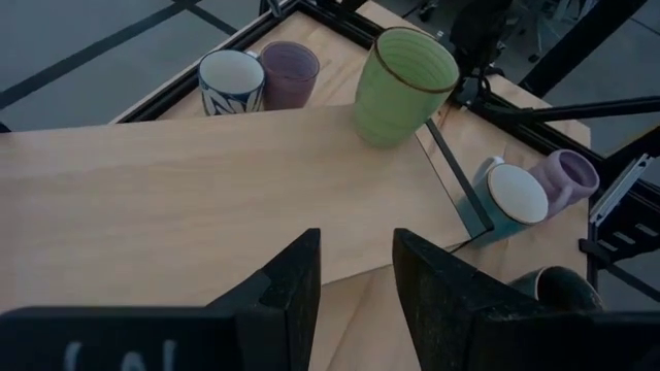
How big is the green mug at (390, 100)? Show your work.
Physical size ≈ 12.1 cm
Opposite edges: (366, 139), (432, 37)
Apparent size = √((432 − 366)² + (139 − 37)²) = 121 px
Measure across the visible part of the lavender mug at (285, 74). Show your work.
Physical size ≈ 7.6 cm
Opposite edges: (266, 76), (318, 72)
Apparent size = √((318 − 266)² + (76 − 72)²) = 52 px
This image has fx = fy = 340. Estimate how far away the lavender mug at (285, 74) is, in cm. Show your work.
Depth = focal length × physical size / apparent size = 340 × 7.6 / 52 = 49.7 cm
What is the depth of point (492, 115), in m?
0.70
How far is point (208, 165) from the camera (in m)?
0.31
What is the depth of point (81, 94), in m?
1.52
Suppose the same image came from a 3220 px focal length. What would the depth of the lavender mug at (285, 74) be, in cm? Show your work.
Depth = focal length × physical size / apparent size = 3220 × 7.6 / 52 = 470.6 cm
